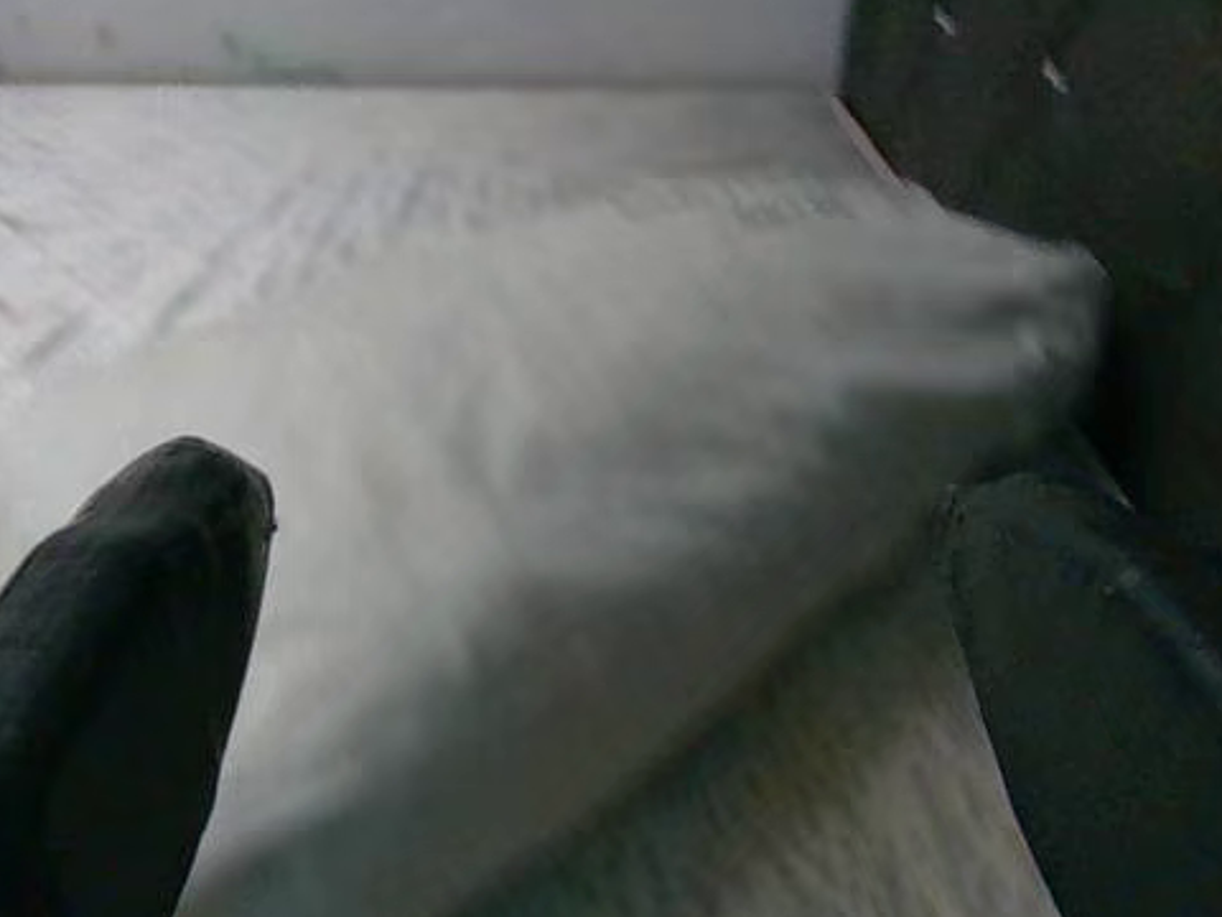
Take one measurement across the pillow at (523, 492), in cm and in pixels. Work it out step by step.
True size ≈ 25.9 cm
Edges: (339, 275), (709, 712)
Size in pixels = √((709 − 339)² + (712 − 275)²) = 573 px
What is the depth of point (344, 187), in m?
1.091
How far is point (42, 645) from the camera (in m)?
0.064
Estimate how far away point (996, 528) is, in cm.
9.3
